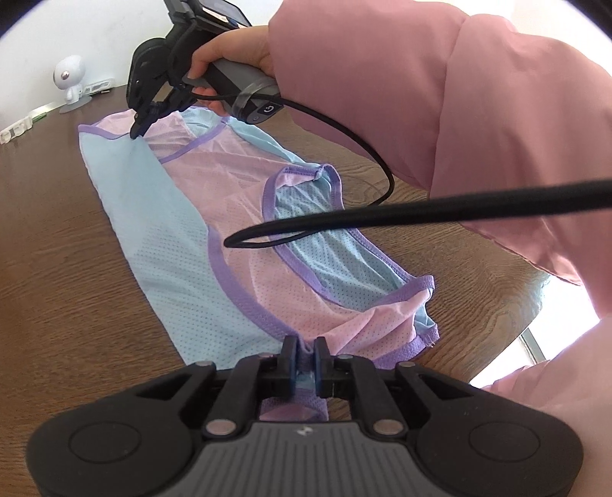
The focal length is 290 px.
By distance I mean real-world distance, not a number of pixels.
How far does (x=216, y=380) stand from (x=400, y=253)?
8.19 inches

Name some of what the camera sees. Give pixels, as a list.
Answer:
- brown wooden tabletop (57, 248)
- pink-and-blue mesh vest (214, 214)

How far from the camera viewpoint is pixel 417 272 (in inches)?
9.50

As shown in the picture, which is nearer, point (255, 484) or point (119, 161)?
point (255, 484)

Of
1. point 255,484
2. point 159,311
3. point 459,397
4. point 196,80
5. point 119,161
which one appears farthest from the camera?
point 119,161

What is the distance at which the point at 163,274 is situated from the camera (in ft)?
0.63

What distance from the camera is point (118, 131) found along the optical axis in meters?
0.32

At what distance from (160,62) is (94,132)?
0.22 metres

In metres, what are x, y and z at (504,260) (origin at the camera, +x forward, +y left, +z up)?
(0.280, -0.237, 0.019)

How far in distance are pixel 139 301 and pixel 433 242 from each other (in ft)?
0.89

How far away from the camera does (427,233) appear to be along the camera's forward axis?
0.28 metres

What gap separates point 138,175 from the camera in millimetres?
256

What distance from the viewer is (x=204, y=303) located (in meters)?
0.18

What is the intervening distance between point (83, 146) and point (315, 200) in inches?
13.75

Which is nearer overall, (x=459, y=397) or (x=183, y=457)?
(x=183, y=457)

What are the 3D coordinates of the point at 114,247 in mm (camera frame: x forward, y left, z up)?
(204, 164, 25)

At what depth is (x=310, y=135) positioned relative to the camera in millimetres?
363

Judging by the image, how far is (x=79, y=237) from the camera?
0.664 feet
